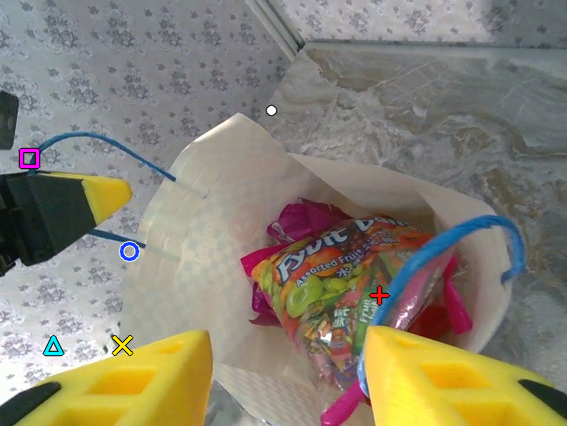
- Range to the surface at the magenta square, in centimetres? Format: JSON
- {"answer_cm": 54.7}
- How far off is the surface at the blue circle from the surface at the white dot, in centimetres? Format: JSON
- {"answer_cm": 41.9}
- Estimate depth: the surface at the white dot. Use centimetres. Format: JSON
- {"answer_cm": 73.4}
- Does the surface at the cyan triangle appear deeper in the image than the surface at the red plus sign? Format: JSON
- {"answer": true}
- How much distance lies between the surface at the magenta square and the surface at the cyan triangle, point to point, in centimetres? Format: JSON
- {"answer_cm": 37.7}
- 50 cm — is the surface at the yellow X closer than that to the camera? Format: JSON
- {"answer": true}
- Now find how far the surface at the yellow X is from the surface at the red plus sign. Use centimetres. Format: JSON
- {"answer_cm": 21.2}
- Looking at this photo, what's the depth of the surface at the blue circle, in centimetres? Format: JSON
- {"answer_cm": 71.9}
